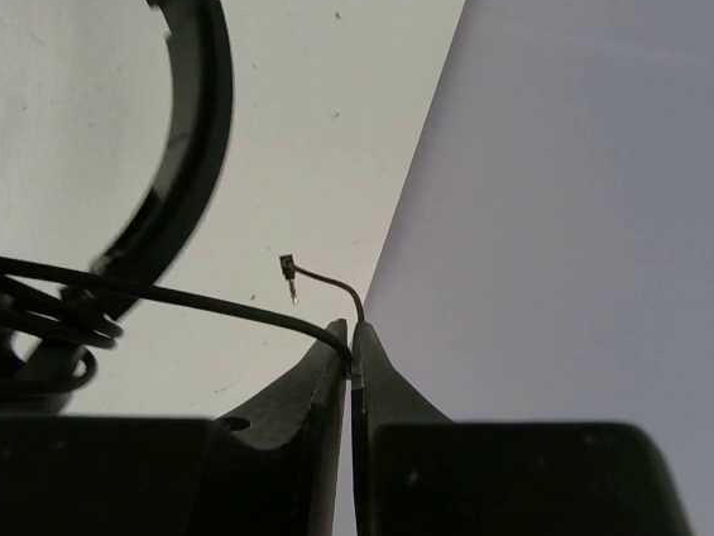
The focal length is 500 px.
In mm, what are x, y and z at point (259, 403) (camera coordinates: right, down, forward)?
(-16, 23, 84)

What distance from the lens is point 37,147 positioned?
31.3 cm

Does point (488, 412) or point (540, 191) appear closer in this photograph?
point (540, 191)

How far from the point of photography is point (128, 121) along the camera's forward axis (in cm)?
34.9

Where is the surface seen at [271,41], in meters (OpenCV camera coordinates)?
(-0.071, -0.187, 0.411)

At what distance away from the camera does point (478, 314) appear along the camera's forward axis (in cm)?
62.2

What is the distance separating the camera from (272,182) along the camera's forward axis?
477 millimetres

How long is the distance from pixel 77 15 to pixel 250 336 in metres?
0.34

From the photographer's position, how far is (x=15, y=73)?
29.0 cm

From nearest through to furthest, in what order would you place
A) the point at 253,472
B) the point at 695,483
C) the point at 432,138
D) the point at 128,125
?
the point at 253,472
the point at 128,125
the point at 695,483
the point at 432,138

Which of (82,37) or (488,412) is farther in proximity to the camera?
(488,412)

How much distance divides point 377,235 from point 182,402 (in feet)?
1.03

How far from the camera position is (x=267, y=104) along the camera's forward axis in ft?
1.43

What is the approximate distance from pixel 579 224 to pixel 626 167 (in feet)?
0.25

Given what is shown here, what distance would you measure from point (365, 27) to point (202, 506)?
0.52 meters

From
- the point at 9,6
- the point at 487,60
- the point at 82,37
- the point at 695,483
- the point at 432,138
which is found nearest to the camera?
the point at 9,6

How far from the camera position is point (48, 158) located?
0.32 metres

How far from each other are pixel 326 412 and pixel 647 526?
5.8 cm

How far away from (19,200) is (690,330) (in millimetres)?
588

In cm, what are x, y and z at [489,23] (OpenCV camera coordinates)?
(16.0, -29.5, 59.3)

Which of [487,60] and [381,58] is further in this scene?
[487,60]

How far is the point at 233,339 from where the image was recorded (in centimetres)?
52.5

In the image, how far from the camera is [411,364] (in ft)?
2.29
